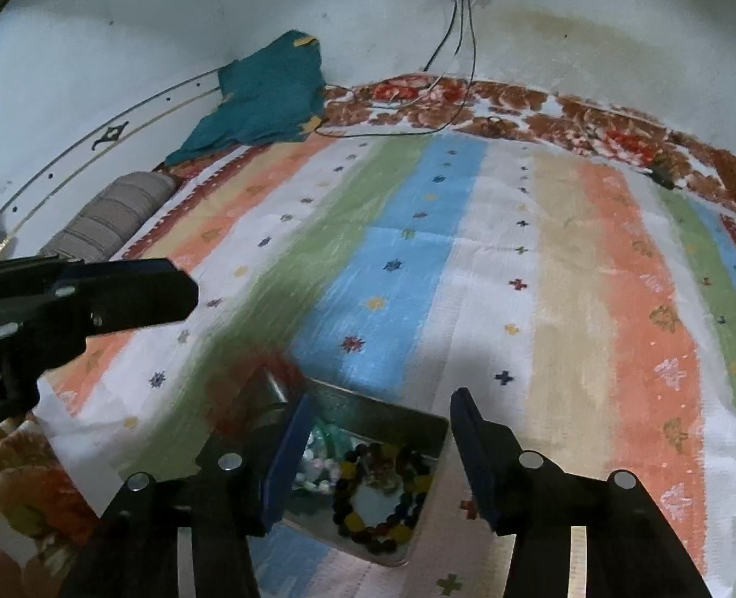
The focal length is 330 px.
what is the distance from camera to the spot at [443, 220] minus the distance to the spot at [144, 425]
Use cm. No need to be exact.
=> About 17 centimeters further away.
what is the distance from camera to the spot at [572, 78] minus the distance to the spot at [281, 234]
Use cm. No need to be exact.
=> About 20 centimeters further away.
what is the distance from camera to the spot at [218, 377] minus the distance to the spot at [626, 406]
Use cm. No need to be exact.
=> About 7 centimeters further away.
